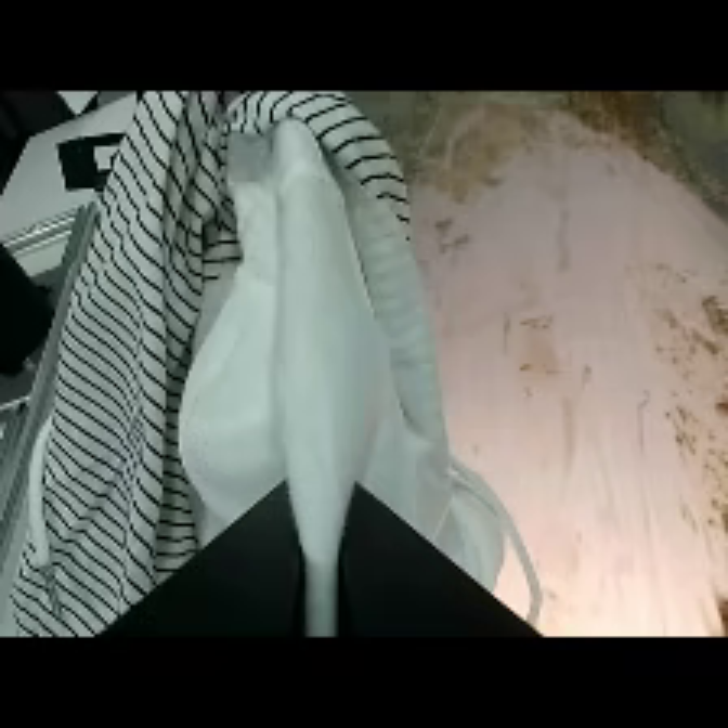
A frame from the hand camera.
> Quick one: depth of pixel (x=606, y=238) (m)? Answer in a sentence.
It's 0.503 meters away.
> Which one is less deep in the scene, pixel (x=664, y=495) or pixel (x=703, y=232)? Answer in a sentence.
Pixel (x=664, y=495) is in front.
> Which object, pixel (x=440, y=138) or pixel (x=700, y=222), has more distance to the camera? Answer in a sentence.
That would be pixel (x=440, y=138).
